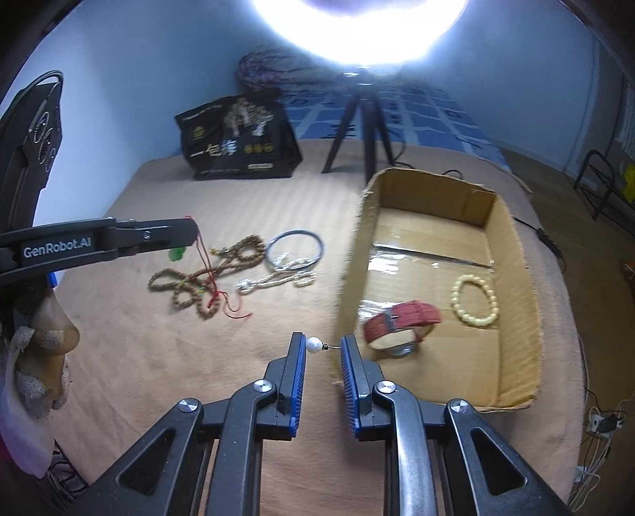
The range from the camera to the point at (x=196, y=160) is 0.414 m.
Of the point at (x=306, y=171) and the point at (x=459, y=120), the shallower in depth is the point at (x=306, y=171).
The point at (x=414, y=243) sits 0.273 m from the camera.
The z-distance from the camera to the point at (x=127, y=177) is 0.505 m.
